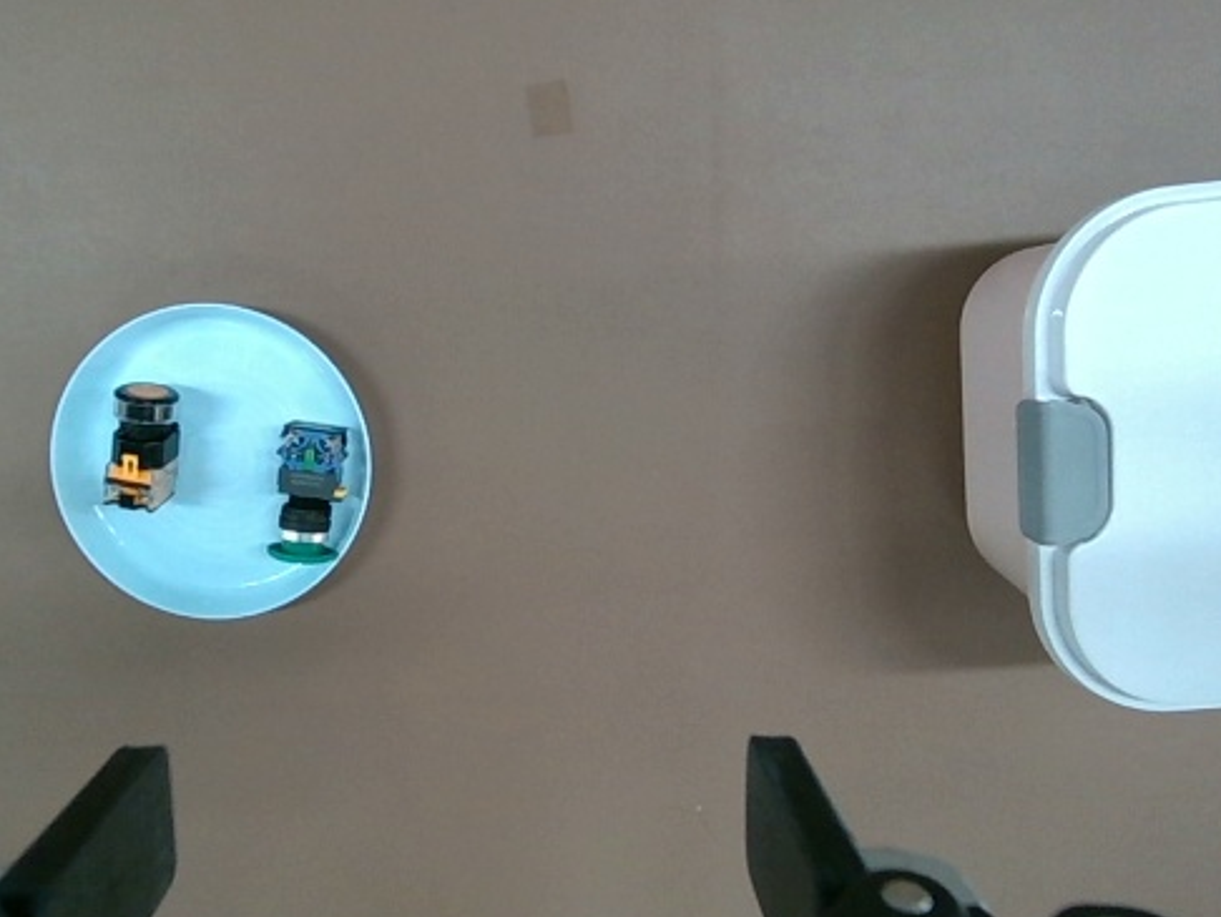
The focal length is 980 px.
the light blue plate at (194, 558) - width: 7 inches
